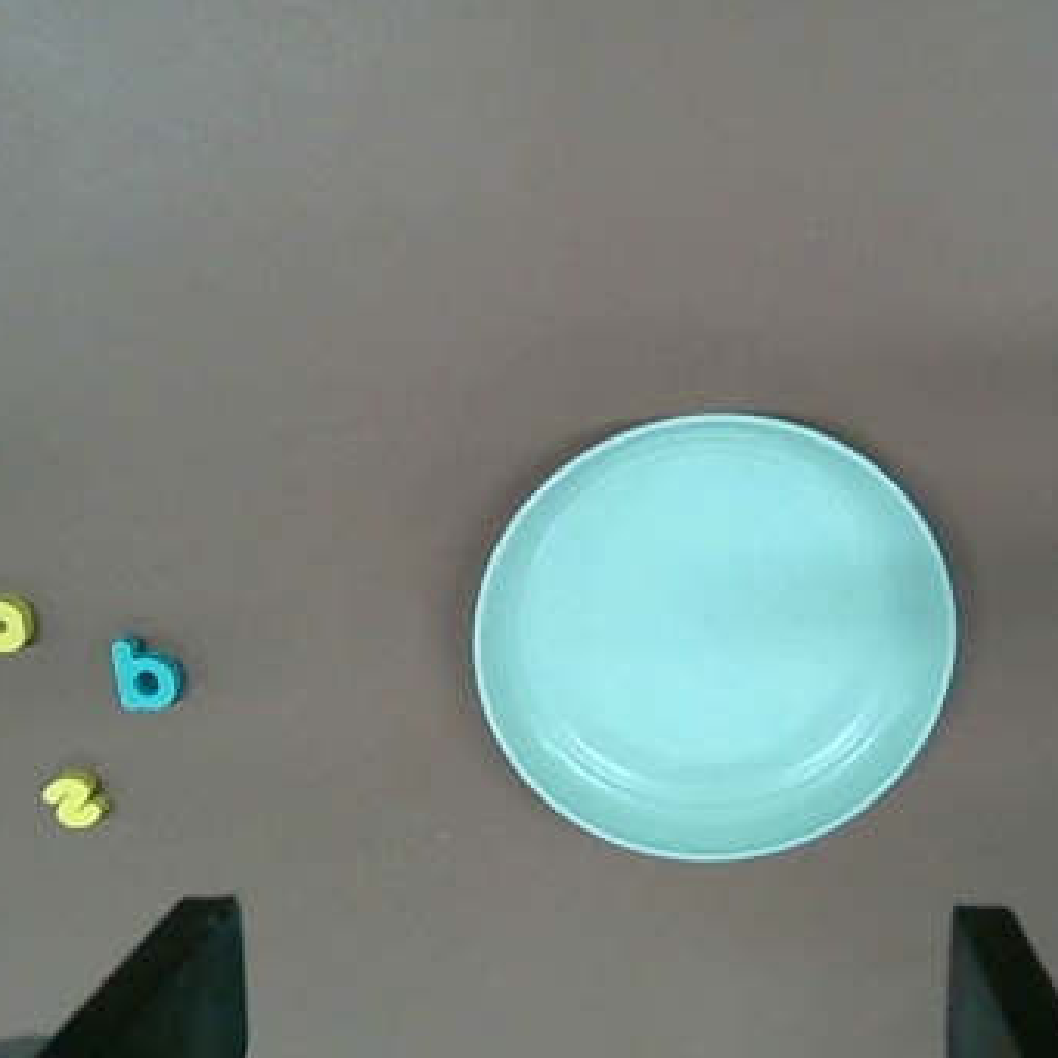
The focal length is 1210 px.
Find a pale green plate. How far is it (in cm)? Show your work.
Pixel: (715, 637)
Opposite edges: (473, 637), (954, 637)
Size in pixels = 954 - 473 = 481 px
Real size ≈ 19.9 cm
Distance from the camera = focal length * real size / size in pixels = 1210 * 19.9 / 481 = 50.1 cm
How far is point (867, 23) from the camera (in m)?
0.452
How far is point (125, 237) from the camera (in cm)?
46.5
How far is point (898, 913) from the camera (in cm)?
56.4
